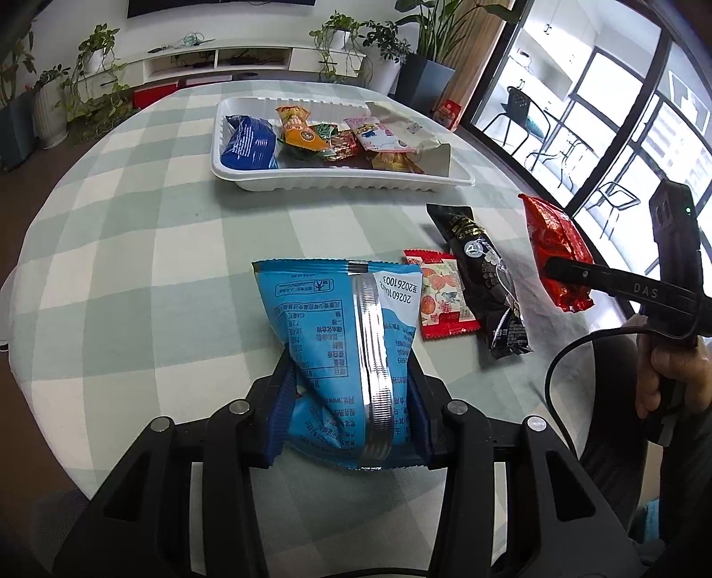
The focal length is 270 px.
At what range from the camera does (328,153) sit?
10.89 inches

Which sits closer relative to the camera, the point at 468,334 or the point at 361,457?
the point at 361,457

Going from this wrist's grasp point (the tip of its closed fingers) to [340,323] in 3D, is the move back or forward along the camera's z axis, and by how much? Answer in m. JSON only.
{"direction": "back", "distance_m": 0.031}

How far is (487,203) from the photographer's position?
34.6 cm

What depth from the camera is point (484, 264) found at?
204 mm

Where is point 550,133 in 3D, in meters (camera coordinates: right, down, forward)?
(2.183, -1.641, 2.005)

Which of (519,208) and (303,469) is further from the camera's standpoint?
(519,208)

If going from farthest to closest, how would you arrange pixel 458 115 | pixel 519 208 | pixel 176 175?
1. pixel 458 115
2. pixel 519 208
3. pixel 176 175

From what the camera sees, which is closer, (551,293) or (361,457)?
(361,457)

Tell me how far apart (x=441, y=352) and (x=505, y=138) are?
3.198m

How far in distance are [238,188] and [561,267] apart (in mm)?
292

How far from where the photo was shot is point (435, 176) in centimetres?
27.6

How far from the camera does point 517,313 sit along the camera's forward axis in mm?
182

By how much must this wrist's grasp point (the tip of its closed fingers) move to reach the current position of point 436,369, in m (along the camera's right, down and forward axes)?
(0.061, 0.022, 0.044)

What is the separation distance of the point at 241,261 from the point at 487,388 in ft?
0.666

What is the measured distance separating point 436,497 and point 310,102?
469mm

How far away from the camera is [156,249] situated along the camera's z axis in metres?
0.174

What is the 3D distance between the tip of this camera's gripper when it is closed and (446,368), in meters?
0.086

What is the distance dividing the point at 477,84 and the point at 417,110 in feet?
2.425

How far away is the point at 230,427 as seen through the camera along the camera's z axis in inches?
2.57

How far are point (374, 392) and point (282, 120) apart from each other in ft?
0.987

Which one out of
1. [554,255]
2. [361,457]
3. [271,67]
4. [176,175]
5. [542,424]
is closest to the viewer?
[542,424]

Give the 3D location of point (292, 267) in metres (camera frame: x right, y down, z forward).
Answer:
(-0.023, -0.008, 0.111)

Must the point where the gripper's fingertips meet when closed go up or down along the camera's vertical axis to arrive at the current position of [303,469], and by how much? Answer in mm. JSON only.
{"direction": "down", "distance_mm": 63}

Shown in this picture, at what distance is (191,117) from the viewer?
309 mm

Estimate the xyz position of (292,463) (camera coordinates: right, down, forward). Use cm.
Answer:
(-3.0, 9.4, 12.2)

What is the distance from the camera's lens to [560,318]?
9.59 inches
